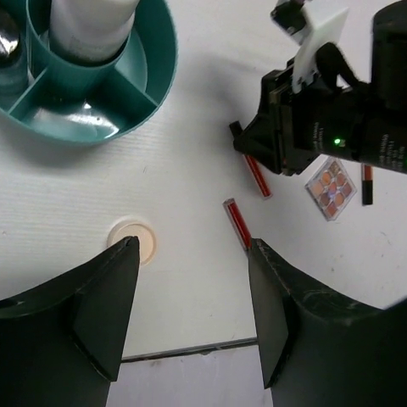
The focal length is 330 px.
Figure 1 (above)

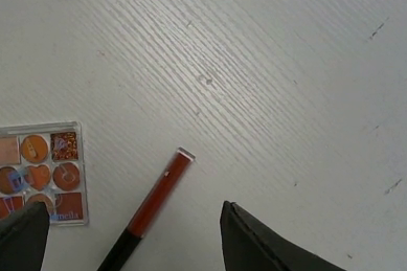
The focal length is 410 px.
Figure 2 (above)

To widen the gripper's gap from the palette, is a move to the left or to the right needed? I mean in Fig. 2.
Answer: right
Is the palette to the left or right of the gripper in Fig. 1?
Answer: right
